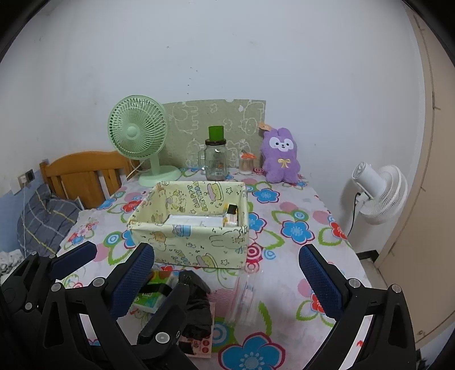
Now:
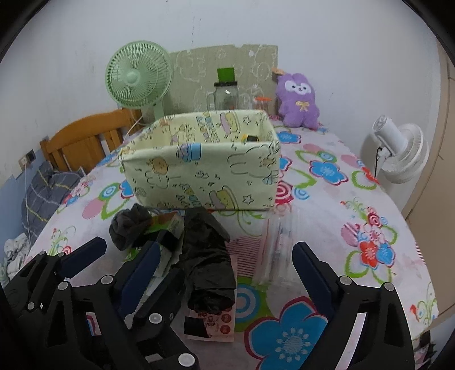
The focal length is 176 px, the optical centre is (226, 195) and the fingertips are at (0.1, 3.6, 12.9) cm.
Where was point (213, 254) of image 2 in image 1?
[197, 303]
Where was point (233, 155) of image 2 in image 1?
[213, 236]
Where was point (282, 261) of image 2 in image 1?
[244, 309]
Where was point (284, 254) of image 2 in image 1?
[246, 304]
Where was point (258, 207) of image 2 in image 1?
[233, 267]
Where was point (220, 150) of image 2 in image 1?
[204, 232]
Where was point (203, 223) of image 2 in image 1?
[192, 283]
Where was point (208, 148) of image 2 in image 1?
[195, 230]
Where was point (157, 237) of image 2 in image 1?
[159, 288]
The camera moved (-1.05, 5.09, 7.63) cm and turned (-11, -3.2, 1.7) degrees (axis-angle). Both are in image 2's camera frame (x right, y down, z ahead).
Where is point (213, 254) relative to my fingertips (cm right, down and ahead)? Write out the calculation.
Same point in image 1: (197, 303)
Lens distortion: too large to triangulate
Estimated depth: about 14.3 cm
Right of the camera: about -1.1 cm
Down from the camera: about 5.1 cm
Offset = (right, down, depth) - fingertips = (-1.1, 5.1, 14.3) - (0.1, 3.6, 12.9) = (-1.2, 1.5, 1.4) cm
Would the fingertips close on that exact spot? maybe
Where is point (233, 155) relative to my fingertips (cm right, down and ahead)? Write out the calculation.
Same point in image 1: (213, 236)
Lens distortion: small
Without the rotation = (213, 236) rotated by (11, 3.2, -1.7) degrees = (224, 202)
Shift in y = 202 - 155 = 47 px
Pixels from centre = 202 - 195 = 7 px
Depth = (focal length * move down - pixels from centre * move ahead) / shift = (176 * 5.09 - 7 * 7.63) / 47 = (895.84 - 53.41) / 47 = 842.43 / 47 = 17.9 cm
Right of the camera = (x - centre x) * depth / focal length = (233 - 226) * 17.9 / 176 = 0.7 cm
Down from the camera = (y - centre y) * depth / focal length = (155 - 195) * 17.9 / 176 = -4.1 cm
Offset = (right, down, depth) - fingertips = (0.7, -4.1, 17.9) - (0.1, 3.6, 12.9) = (0.6, -7.7, 5.0) cm
Would the fingertips close on that exact spot? no
